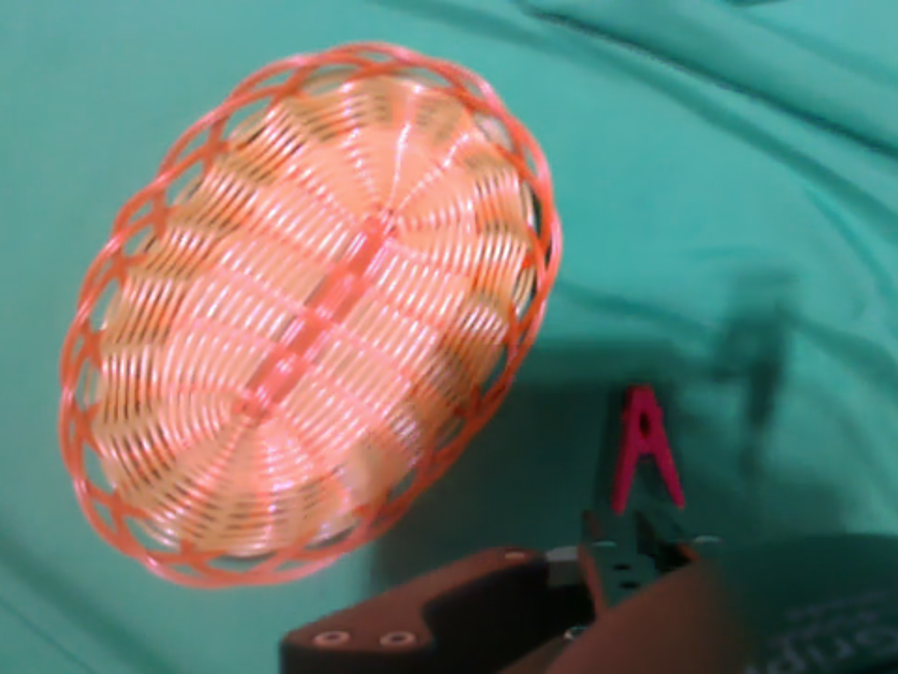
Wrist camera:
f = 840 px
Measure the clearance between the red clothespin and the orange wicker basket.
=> 5.2 cm
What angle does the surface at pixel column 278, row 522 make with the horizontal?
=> 37 degrees
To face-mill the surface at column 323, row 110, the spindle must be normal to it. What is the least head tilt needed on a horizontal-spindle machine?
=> 46 degrees
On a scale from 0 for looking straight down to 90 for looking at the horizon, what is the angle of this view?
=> 8 degrees
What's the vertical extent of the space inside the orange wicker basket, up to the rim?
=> 3.2 cm
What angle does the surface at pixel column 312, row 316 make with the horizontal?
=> 4 degrees
